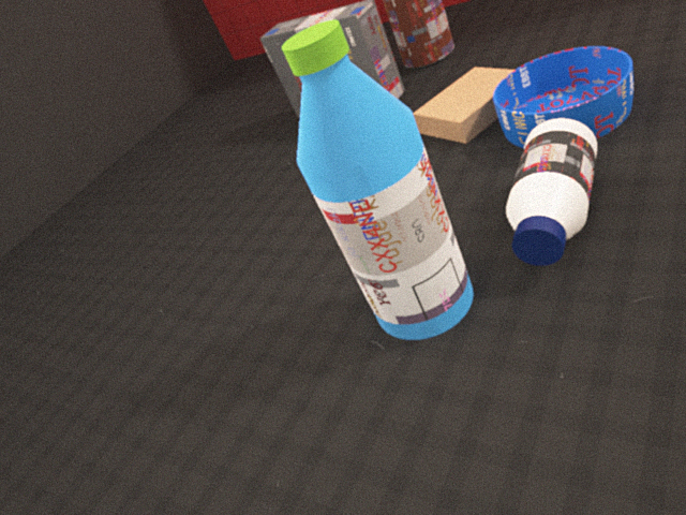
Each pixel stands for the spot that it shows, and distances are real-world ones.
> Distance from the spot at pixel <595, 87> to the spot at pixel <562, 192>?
210 millimeters
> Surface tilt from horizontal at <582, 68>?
86 deg
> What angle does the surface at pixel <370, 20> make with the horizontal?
90 deg
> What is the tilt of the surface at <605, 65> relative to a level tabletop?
87 deg
